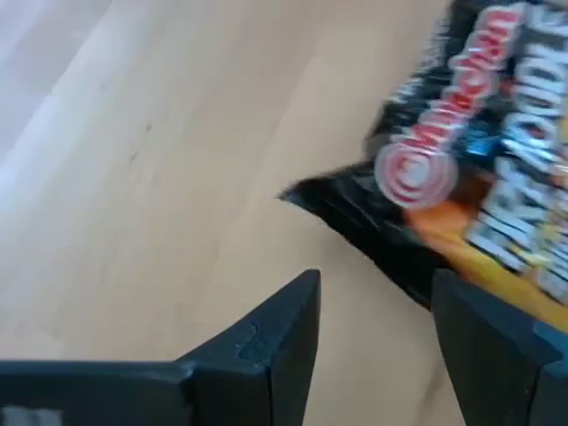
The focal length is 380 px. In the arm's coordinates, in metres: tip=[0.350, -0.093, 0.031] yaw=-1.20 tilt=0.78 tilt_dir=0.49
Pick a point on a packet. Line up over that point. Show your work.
Packet: pixel (539, 202)
Where the gripper would land: (378, 310)
Error right in the image ~ 0.055 m
Error up in the image ~ 0.028 m
Image right, in the arm's axes = (cos(yaw), sin(yaw)) = (cos(-1.20), sin(-1.20)) = (0.362, -0.932)
Image up, in the arm's axes = (-sin(yaw), cos(yaw)) = (0.932, 0.362)
Move = error right * image right + error up * image up = 0.055 * (0.362, -0.932) + 0.028 * (0.932, 0.362) = (0.046, -0.041) m
New position = tip + move = (0.350, -0.093) + (0.046, -0.041) = (0.396, -0.134) m
Distance to move = sqrt(0.046**2 + (-0.041)**2) = 0.062 m
Lined up before the move (within 0.02 m)? 0.062 >= 0.02, so no
